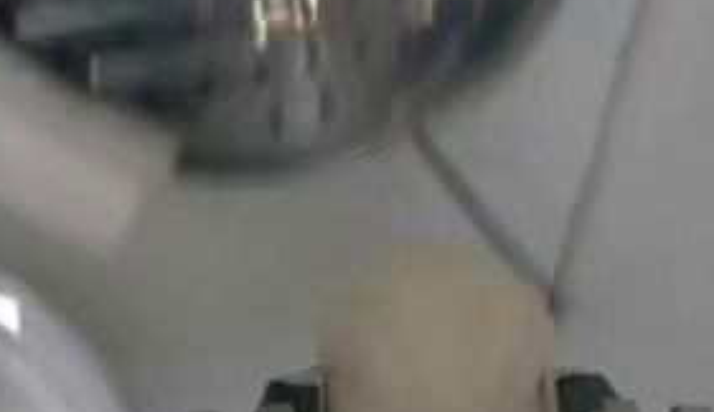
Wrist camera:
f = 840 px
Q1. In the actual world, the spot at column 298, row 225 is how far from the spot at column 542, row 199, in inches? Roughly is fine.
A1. The distance is about 7 in.

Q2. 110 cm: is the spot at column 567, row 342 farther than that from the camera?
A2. no

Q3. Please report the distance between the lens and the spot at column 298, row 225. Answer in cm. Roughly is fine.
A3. Close to 52 cm.

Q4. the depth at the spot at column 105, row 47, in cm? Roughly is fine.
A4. Depth: 34 cm.

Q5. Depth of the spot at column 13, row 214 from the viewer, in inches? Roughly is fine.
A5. The camera is 18 in from the spot at column 13, row 214.

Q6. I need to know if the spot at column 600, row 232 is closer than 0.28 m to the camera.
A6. no

